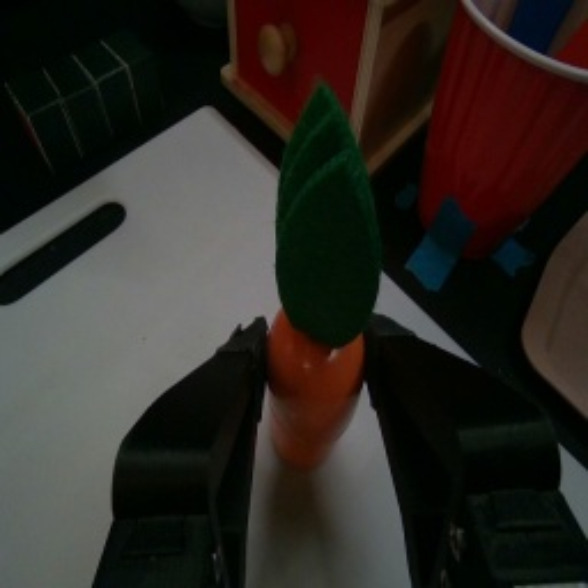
- depth of the surface at (217, 109): 12.5in
- depth reading for the surface at (72, 400): 7.6in
- real distance the white sheet @ (138, 302) to the surface at (72, 400): 2.1in
- the red cup @ (517, 118) z-depth: 7.0in
